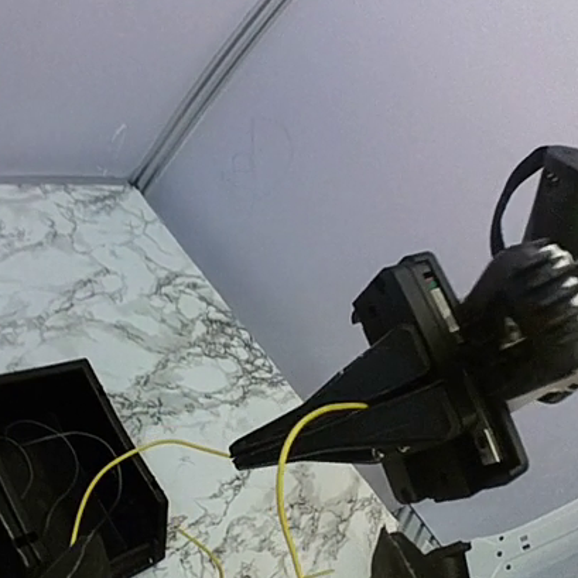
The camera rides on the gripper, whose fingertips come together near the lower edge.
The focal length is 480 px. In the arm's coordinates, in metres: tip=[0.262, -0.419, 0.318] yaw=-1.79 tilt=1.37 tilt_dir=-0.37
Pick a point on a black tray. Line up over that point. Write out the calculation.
Black tray: at (62, 396)
Where the gripper would land: below the image
Error right in the image ≈ -0.003 m
Error up in the image ≈ 0.231 m
Image right, in the arm's axes = (cos(yaw), sin(yaw)) = (cos(-1.79), sin(-1.79)) = (-0.217, -0.976)
Image up, in the arm's axes = (-sin(yaw), cos(yaw)) = (0.976, -0.217)
Move = error right × image right + error up × image up = -0.003 × (-0.217, -0.976) + 0.231 × (0.976, -0.217) = (0.226, -0.047) m
Target = tip + move = (0.262, -0.419) + (0.226, -0.047) = (0.488, -0.466) m
Length of the move = √(0.226² + (-0.047)²) = 0.231 m
Lined up before the move (within 0.02 m)? 0.231 ≥ 0.02, so no
